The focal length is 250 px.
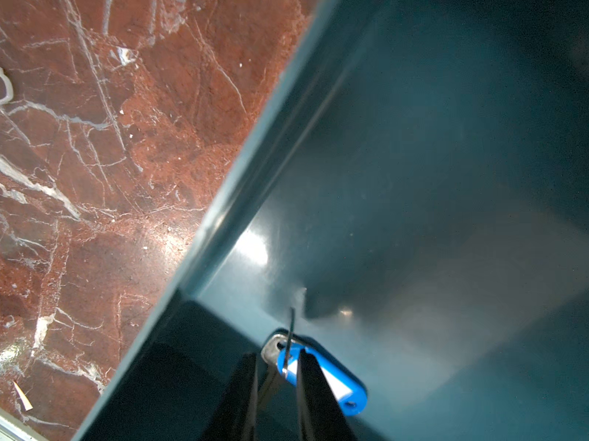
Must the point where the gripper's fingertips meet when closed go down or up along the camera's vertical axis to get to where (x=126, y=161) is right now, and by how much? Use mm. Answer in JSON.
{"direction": "up", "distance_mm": 90}

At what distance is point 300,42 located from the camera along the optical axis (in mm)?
149

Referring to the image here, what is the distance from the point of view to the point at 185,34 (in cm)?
15.1

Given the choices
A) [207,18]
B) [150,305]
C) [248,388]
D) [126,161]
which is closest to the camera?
[248,388]

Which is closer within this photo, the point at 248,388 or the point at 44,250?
the point at 248,388

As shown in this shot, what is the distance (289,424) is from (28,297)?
24.4cm

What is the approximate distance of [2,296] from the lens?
19.9 cm

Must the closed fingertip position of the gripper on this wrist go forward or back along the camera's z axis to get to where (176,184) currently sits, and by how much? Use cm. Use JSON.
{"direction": "forward", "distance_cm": 7.7}

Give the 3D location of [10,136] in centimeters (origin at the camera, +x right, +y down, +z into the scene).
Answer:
(-21.2, -5.9, 16.9)

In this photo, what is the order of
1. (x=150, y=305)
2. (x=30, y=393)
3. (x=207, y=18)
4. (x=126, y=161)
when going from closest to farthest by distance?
(x=207, y=18) < (x=126, y=161) < (x=150, y=305) < (x=30, y=393)

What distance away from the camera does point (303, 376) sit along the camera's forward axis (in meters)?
0.090

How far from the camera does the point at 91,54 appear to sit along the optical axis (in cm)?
15.5

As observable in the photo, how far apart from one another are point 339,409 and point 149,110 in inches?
7.36

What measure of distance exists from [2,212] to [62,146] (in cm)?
8.1

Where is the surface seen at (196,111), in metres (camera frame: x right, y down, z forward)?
(-0.065, -0.067, 0.160)

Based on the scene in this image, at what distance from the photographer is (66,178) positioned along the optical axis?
0.572 ft

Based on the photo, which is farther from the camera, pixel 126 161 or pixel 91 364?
pixel 91 364

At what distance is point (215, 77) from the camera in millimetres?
156

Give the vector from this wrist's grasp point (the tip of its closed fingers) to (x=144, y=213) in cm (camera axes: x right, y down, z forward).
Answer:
(-10.5, -5.6, 8.3)

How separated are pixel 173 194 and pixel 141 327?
0.113 m

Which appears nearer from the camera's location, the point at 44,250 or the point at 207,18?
the point at 207,18

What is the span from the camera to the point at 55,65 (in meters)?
0.158

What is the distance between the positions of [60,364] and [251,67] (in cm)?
29.2

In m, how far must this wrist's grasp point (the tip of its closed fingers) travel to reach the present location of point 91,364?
0.223

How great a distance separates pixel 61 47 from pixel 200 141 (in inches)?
4.32

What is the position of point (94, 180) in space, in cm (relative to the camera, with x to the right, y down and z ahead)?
(-14.9, -2.7, 17.4)

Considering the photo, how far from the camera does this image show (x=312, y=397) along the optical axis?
80 millimetres
